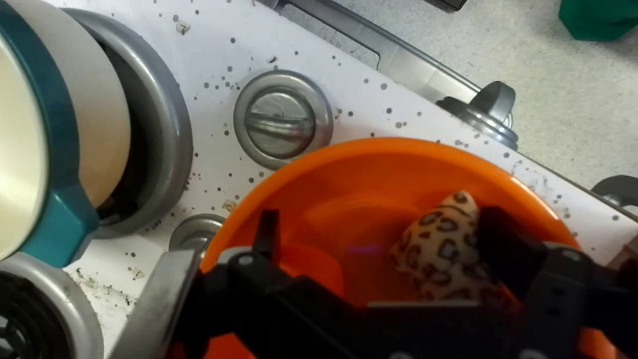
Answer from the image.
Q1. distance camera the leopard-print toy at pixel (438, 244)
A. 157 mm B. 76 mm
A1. A

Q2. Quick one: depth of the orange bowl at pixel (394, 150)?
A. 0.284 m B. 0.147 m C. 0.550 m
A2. B

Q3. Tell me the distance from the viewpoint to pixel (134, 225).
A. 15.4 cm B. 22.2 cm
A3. B

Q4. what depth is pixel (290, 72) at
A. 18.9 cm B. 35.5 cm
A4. A

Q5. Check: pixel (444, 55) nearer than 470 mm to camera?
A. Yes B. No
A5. B

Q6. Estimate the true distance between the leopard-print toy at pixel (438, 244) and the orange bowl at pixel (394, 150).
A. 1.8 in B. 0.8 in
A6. A

